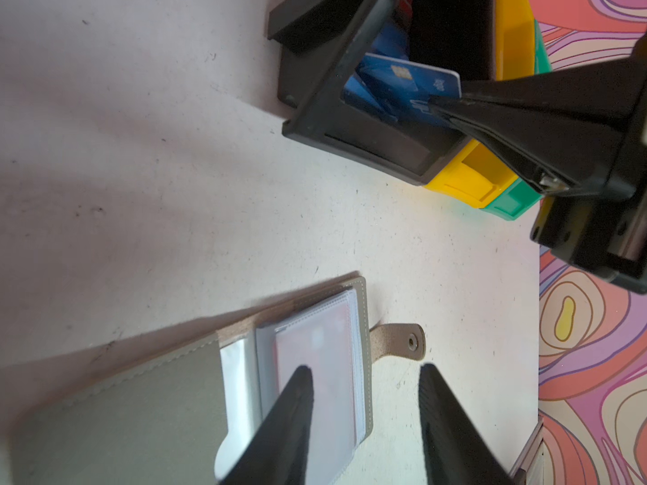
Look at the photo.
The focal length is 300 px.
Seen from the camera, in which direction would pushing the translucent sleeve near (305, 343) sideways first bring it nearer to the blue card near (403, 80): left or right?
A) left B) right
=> B
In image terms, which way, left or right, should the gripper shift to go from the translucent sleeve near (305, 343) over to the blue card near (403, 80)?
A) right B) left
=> A
